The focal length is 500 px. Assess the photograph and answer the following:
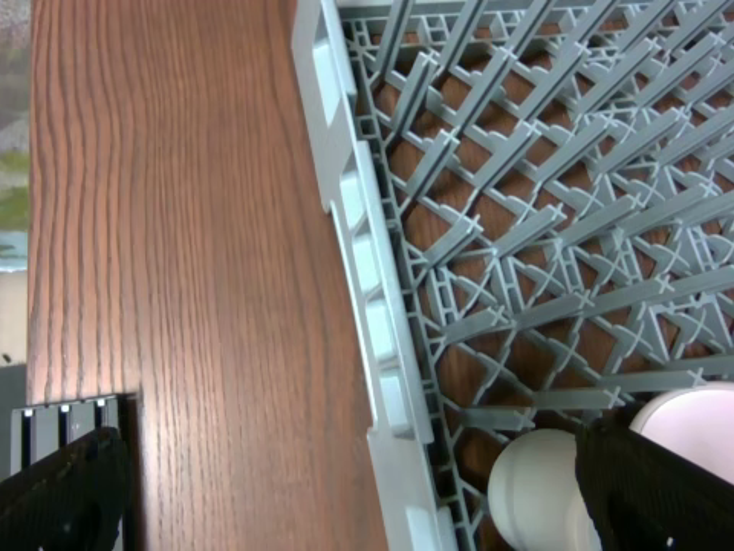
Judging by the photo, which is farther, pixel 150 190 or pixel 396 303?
pixel 150 190

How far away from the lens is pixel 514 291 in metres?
0.35

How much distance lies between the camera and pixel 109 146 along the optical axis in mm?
350

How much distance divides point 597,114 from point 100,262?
394mm

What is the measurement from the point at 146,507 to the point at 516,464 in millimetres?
219

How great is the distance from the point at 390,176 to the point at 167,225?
0.532 feet

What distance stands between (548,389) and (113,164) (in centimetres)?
33.9

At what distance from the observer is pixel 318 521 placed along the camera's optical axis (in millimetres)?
310

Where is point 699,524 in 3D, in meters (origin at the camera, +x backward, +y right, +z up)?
(-0.067, 0.044, -0.033)

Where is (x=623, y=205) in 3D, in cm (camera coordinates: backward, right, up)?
(-32.8, 16.5, 4.5)

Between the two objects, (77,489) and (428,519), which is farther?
(428,519)

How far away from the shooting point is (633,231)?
0.38 meters

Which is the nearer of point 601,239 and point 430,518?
point 430,518

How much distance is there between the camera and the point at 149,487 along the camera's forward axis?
0.975 ft

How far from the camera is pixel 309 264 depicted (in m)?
0.35

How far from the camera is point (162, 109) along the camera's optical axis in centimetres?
36.5

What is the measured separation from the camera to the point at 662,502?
0.07m
